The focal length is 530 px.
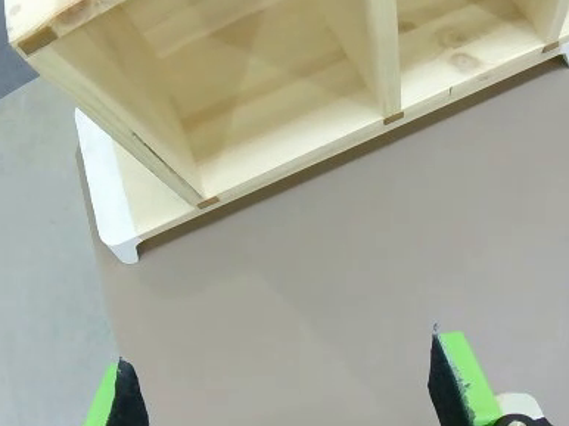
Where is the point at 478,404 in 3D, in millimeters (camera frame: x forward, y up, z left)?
(97, -38, -39)

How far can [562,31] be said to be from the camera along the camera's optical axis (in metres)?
0.466

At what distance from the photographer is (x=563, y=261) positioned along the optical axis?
47.0 centimetres

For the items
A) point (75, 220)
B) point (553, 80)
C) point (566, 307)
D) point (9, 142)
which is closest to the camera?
point (566, 307)

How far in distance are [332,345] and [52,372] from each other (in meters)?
1.153

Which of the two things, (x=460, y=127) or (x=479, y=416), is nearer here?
(x=479, y=416)

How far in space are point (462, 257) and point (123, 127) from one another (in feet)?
1.086

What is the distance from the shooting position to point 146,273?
55.0 centimetres

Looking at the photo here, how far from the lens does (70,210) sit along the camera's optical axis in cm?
150.6

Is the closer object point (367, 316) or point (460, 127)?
point (367, 316)

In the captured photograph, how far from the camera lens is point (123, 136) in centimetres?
34.9

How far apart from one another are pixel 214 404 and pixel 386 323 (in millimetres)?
183

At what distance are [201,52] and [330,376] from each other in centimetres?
35.2

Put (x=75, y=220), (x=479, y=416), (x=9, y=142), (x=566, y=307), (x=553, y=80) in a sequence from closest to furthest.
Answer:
(x=479, y=416) → (x=566, y=307) → (x=553, y=80) → (x=75, y=220) → (x=9, y=142)

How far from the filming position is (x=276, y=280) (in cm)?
52.1

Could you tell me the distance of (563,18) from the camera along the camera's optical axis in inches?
16.98

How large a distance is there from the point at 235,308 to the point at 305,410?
0.122m

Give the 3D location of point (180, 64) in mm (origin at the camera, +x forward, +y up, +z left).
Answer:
(540, 157, 108)

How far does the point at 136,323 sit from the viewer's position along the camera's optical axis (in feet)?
1.759

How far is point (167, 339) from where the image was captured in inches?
20.64

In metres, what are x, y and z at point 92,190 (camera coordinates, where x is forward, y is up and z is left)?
(0.533, 0.023, 0.200)

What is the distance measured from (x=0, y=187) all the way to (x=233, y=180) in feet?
4.638

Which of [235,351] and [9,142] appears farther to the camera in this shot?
[9,142]
